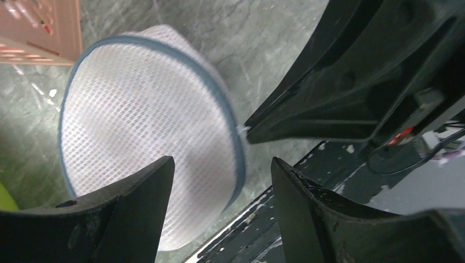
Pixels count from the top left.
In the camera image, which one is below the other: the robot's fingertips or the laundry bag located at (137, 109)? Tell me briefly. In the camera image, the robot's fingertips are below the laundry bag located at (137, 109).
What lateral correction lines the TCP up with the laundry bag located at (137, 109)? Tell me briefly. My estimate is 62mm to the left.
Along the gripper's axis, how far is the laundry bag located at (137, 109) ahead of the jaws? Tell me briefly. I'd say 38mm.
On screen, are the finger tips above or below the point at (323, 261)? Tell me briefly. The finger tips appear above the point at (323, 261) in the image.
